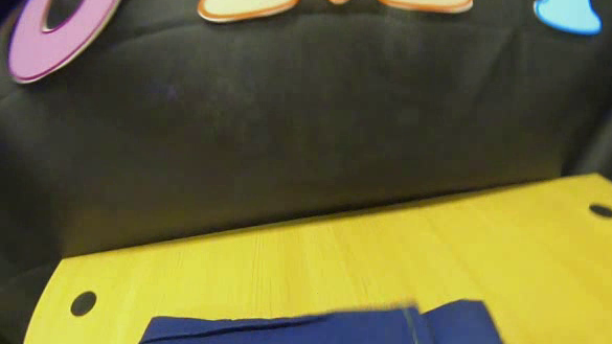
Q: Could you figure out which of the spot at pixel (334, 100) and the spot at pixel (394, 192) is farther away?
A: spot at pixel (394, 192)
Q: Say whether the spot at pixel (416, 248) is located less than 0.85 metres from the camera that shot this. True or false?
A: True.
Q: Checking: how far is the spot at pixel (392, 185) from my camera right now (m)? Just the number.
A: 0.531
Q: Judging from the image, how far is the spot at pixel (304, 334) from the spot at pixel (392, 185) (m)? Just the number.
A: 0.324
